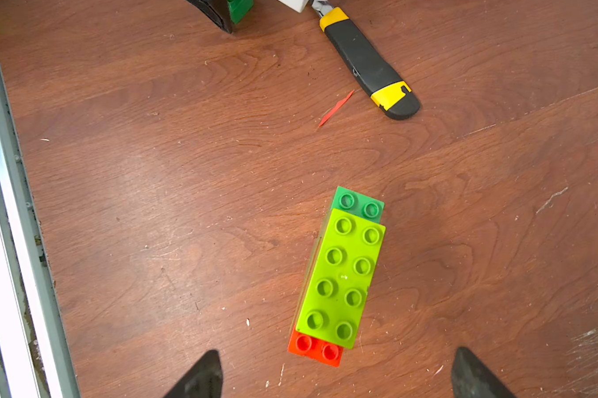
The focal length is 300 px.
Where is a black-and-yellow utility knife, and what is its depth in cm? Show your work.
Pixel: (390, 93)
Opposite edges: (348, 66), (372, 45)
Size in pixels = √((372 - 348)² + (66 - 45)²) = 32 px
True size ≈ 3.5 cm
Distance = focal length × true size / size in pixels = 300 × 3.5 / 32 = 32.8 cm
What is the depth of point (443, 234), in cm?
32.7
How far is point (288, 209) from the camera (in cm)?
31.2
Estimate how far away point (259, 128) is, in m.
0.317
